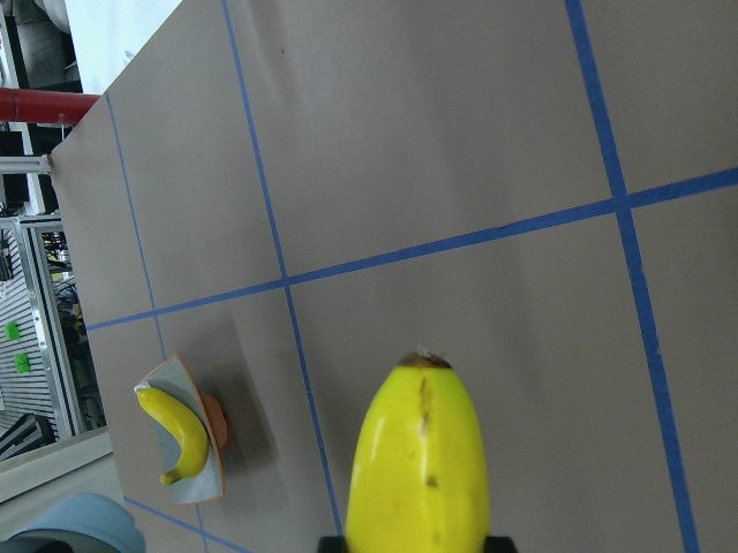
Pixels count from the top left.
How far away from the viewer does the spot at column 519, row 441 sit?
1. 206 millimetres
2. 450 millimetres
2

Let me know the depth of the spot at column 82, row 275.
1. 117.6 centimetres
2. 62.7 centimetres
1

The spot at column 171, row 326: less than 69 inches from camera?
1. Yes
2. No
1

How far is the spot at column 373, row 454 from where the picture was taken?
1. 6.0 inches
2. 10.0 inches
1

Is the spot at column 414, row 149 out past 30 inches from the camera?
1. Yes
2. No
2

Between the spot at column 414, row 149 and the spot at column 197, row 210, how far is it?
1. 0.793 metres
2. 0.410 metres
2

